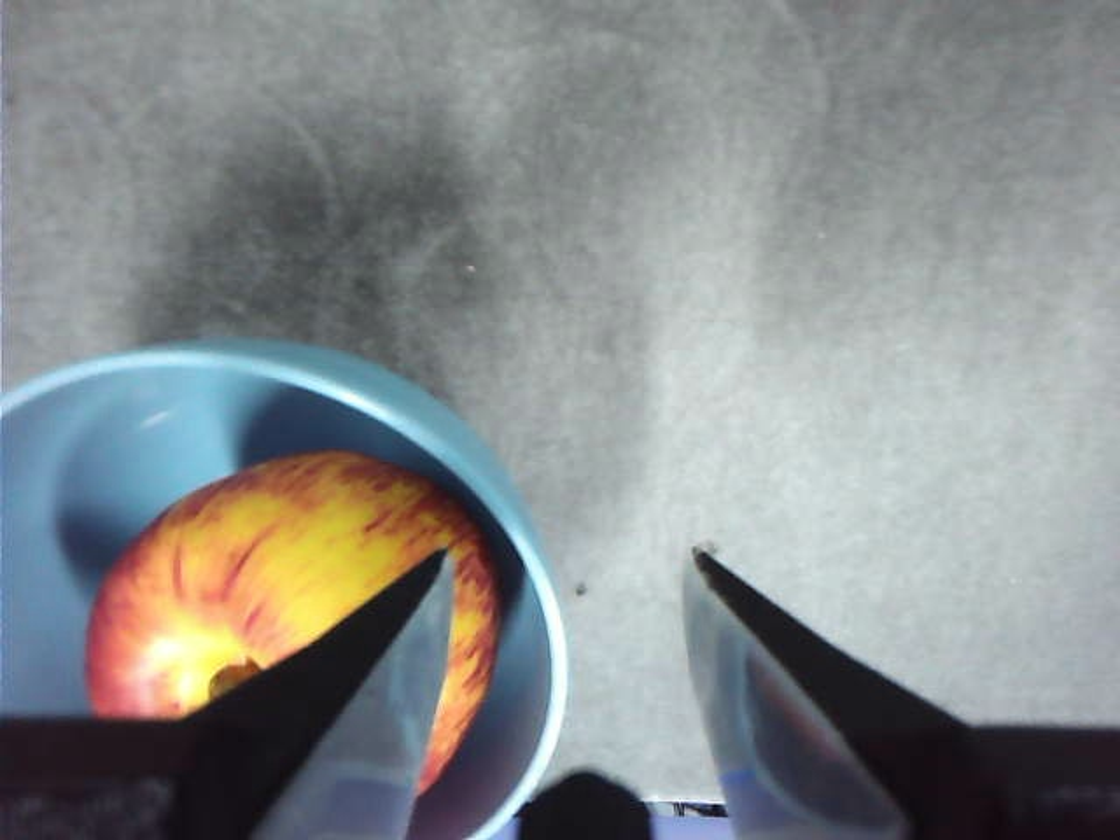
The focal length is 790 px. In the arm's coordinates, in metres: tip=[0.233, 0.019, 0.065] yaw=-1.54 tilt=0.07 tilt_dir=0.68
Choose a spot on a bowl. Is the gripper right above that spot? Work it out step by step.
Bowl: pixel (105, 438)
Where the gripper would land: (583, 445)
Gap right in the image ≈ -0.102 m
Gap up in the image ≈ 0.007 m
Image right, in the arm's axes = (cos(yaw), sin(yaw)) = (cos(-1.54), sin(-1.54)) = (0.031, -1.000)
Image up, in the arm's axes = (-sin(yaw), cos(yaw)) = (1.000, 0.031)
Move = gap right × image right + gap up × image up = -0.102 × (0.031, -1.000) + 0.007 × (1.000, 0.031) = (0.004, 0.102) m
Target = tip + move = (0.233, 0.019) + (0.004, 0.102) = (0.237, 0.121) m
Length of the move = √(0.004² + 0.102²) = 0.102 m
Lined up (within 0.02 m)? 0.102 ≥ 0.02, so no
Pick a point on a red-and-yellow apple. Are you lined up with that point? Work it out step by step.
Red-and-yellow apple: pixel (265, 560)
Where the gripper would land: (583, 445)
Gap right in the image ≈ -0.052 m
Gap up in the image ≈ 0.001 m
Image right, in the arm's axes = (cos(yaw), sin(yaw)) = (cos(-1.54), sin(-1.54)) = (0.031, -1.000)
Image up, in the arm's axes = (-sin(yaw), cos(yaw)) = (1.000, 0.031)
Move = gap right × image right + gap up × image up = -0.052 × (0.031, -1.000) + 0.001 × (1.000, 0.031) = (-0.001, 0.052) m
Target = tip + move = (0.233, 0.019) + (-0.001, 0.052) = (0.232, 0.071) m
Length of the move = √((-0.001)² + 0.052²) = 0.052 m
Lined up (within 0.02 m)? 0.052 ≥ 0.02, so no
